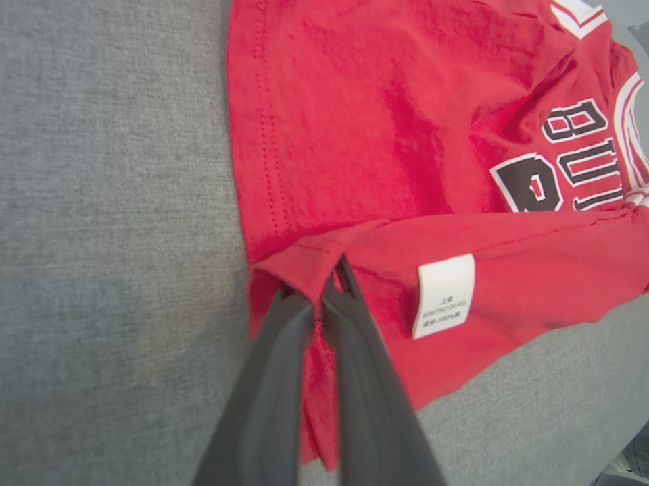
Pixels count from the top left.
Estimate the distance that separates pixel (208, 380) and pixel (421, 373). In centimetres, please. A rough figure will do. Answer: 9
Less than 10 centimetres from the camera: is that where pixel (443, 35) is? Answer: no
is the camera less than 6.8 centimetres away from pixel (208, 380) Answer: no
How far is pixel (343, 152) from where the picture was taken (centimetres)? A rough figure will do. Answer: 14
